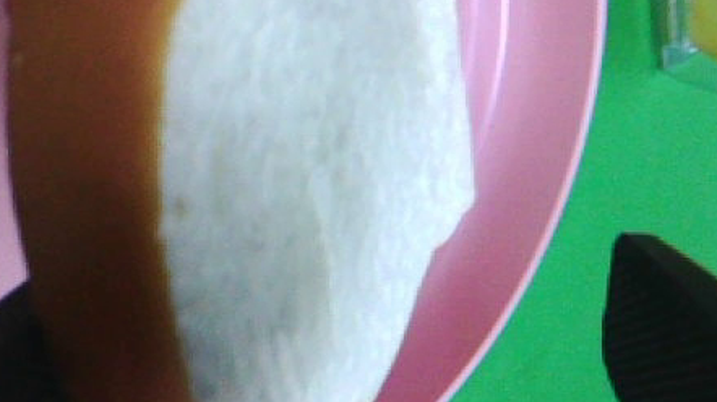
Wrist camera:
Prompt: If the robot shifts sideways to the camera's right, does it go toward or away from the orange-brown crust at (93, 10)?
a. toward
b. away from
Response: b. away from

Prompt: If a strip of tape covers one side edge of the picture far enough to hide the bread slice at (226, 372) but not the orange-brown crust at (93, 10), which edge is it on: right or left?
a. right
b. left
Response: a. right

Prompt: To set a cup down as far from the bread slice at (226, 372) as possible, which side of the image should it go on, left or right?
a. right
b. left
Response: a. right

